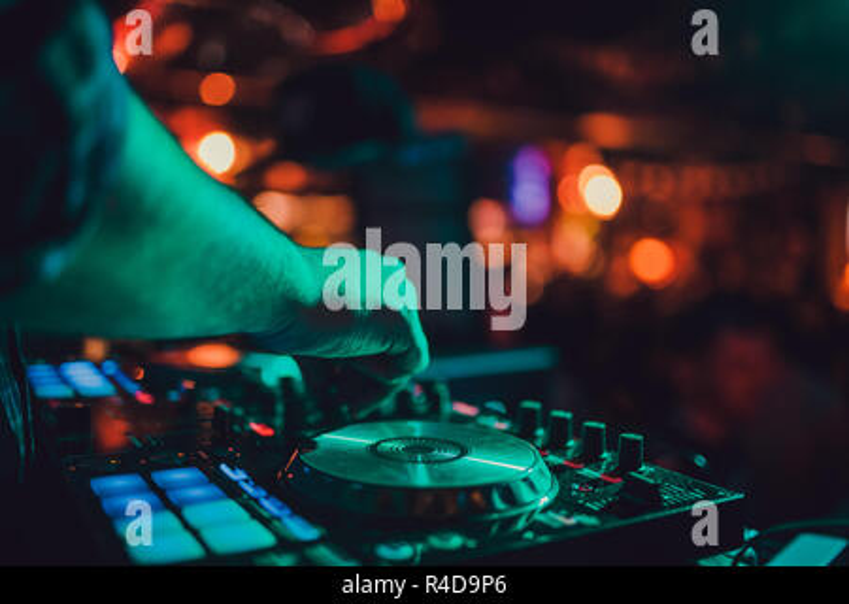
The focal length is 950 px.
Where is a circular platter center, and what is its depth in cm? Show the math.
Pixel: (419, 450)
Endpoints: (372, 448), (466, 452)
Size in pixels = sqrt((466 - 372)**2 + (452 - 448)**2) = 94 px
Physical size ~ 5.6 cm
Depth = focal length * physical size / size in pixels = 950 * 5.6 / 94 = 56.6 cm
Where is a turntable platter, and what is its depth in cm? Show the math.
Pixel: (423, 472)
Endpoints: (291, 467), (555, 480)
Size in pixels = sqrt((555 - 291)**2 + (480 - 467)**2) = 264 px
Physical size ~ 14.2 cm
Depth = focal length * physical size / size in pixels = 950 * 14.2 / 264 = 51.1 cm
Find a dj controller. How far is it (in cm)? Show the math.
Pixel: (351, 474)
Endpoints: (46, 440), (736, 514)
Size in pixels = sqrt((736 - 46)**2 + (514 - 440)**2) = 694 px
Physical size ~ 38.0 cm
Depth = focal length * physical size / size in pixels = 950 * 38.0 / 694 = 52.0 cm
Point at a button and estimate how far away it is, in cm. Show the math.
Pixel: (166, 550)
Endpoints: (129, 553), (202, 548)
Size in pixels = sqrt((202 - 129)**2 + (553 - 548)**2) = 73 px
Physical size ~ 3.4 cm
Depth = focal length * physical size / size in pixels = 950 * 3.4 / 73 = 44.2 cm
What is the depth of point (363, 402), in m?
0.680
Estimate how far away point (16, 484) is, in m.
0.565
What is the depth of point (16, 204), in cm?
38.2
